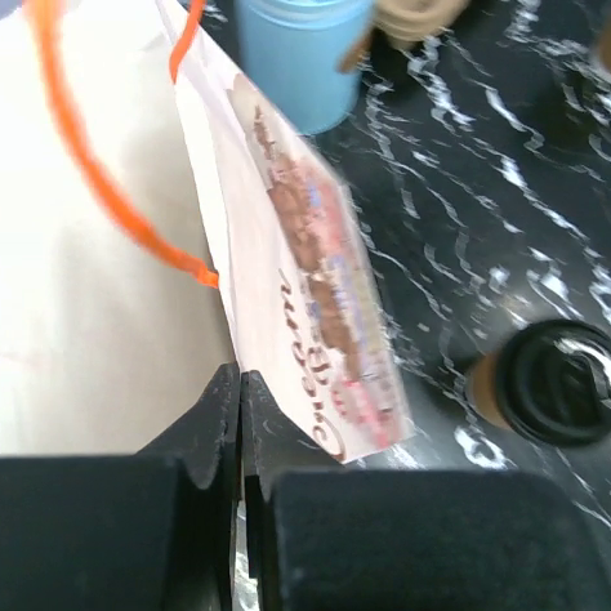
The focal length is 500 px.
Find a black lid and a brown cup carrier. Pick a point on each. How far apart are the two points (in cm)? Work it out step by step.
Black lid: at (562, 374), depth: about 32.2 cm
Brown cup carrier: at (407, 22), depth: about 43.2 cm
Gap in the image plane: about 29.9 cm
Depth gap = 43.2 - 32.2 = 11.0 cm
Distance = sqrt(gap in the image plane^2 + depth gap^2) = sqrt(29.9^2 + 11.0^2) = 31.9 cm
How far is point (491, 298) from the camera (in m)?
0.439
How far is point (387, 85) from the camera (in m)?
0.487
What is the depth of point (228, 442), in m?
0.088
